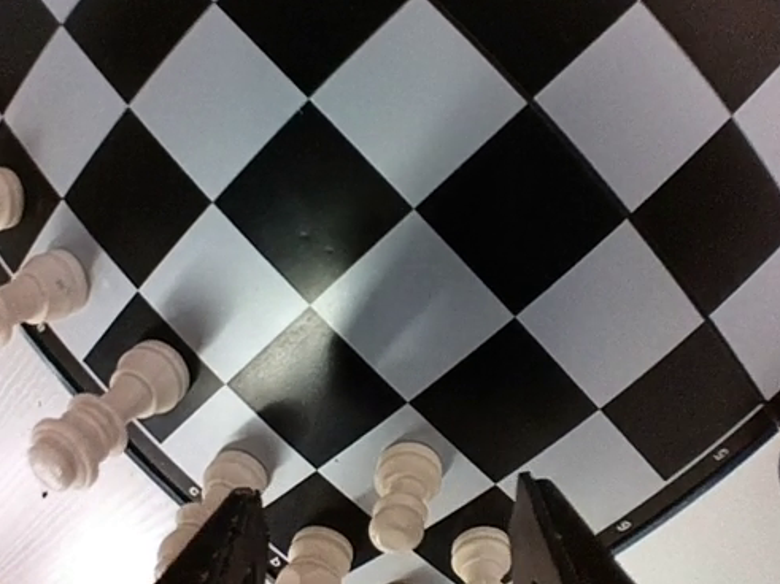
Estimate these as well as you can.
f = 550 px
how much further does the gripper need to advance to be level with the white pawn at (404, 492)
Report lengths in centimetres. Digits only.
1.4

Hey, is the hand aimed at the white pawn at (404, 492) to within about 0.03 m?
yep

